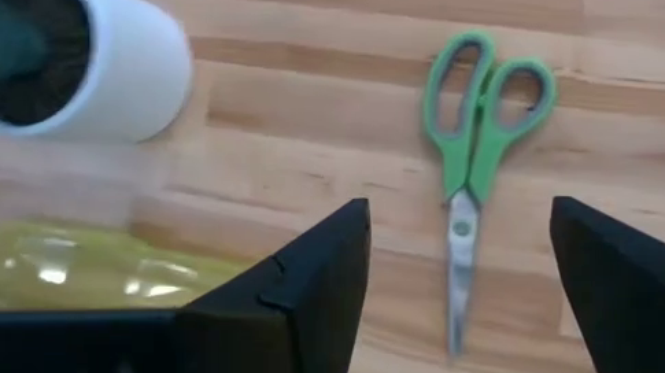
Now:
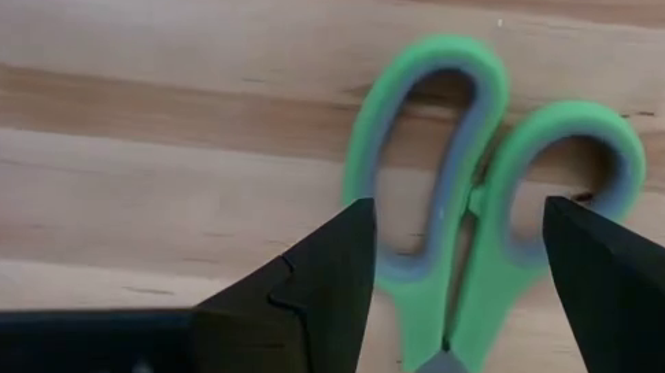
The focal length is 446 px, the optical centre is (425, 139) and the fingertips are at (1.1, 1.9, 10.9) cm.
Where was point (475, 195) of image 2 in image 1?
[480, 98]
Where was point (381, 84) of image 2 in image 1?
[443, 52]
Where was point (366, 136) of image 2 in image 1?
[435, 75]
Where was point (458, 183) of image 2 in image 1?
[474, 96]
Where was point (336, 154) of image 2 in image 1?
[422, 84]
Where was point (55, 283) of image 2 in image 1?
[279, 148]
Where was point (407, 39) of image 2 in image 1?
[455, 31]
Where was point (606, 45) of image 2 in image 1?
[537, 39]
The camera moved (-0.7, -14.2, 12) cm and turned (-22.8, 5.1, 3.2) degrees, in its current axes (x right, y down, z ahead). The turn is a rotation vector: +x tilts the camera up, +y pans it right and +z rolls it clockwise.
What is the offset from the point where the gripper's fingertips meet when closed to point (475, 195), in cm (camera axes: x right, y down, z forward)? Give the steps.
Same point in image 1: (480, 98)
Lens distortion: small
Without the rotation = (480, 98) rotated by (22.8, -5.1, -3.2) degrees = (436, -100)
Parallax in y = -100 − 195 = -295 px
Pixels from centre = -100 − 139 = -239 px
Depth = (focal length × move down − pixels from centre × move ahead) / parallax = (446 × (-14.2) − (-239) × 12) / (-295) = (-6333.2 − (-2868)) / (-295) = -3465.2 / (-295) = 11.7 cm
Right of the camera = (x − centre x) × depth / focal length = (475 − 425) × 11.7 / 446 = 1.3 cm
Down from the camera = (y − centre y) × depth / focal length = (195 − 139) × 11.7 / 446 = 1.5 cm
From the fingertips = (right, down, depth) − fingertips = (1.3, 1.5, 11.7) − (1.1, 1.9, 10.9) = (0.2, -0.4, 0.8) cm
Between the fingers? maybe
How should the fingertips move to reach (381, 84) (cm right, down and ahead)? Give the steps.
Same point in image 1: (443, 52)
Lens distortion: small
Without the rotation = (443, 52) rotated by (22.8, -5.1, -3.2) degrees = (391, -160)
Parallax in y = -160 − 84 = -244 px
Pixels from centre = -160 − 139 = -299 px
Depth = (focal length × move down − pixels from centre × move ahead) / parallax = (446 × (-14.2) − (-299) × 12) / (-244) = (-6333.2 − (-3588)) / (-244) = -2745.2 / (-244) = 11.3 cm
Right of the camera = (x − centre x) × depth / focal length = (381 − 425) × 11.3 / 446 = -1.1 cm
Down from the camera = (y − centre y) × depth / focal length = (84 − 139) × 11.3 / 446 = -1.4 cm
From the fingertips = (right, down, depth) − fingertips = (-1.1, -1.4, 11.3) − (1.1, 1.9, 10.9) = (-2.2, -3.3, 0.4) cm
Between the fingers? no
